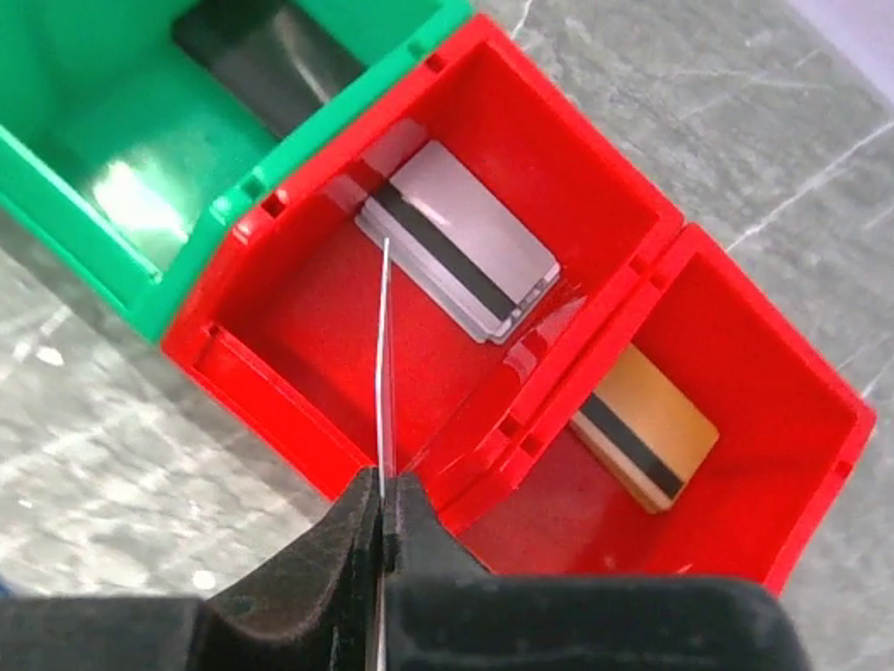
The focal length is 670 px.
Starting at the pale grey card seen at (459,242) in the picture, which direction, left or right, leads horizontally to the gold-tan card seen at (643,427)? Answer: right
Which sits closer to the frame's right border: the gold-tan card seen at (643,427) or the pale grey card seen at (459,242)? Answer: the gold-tan card
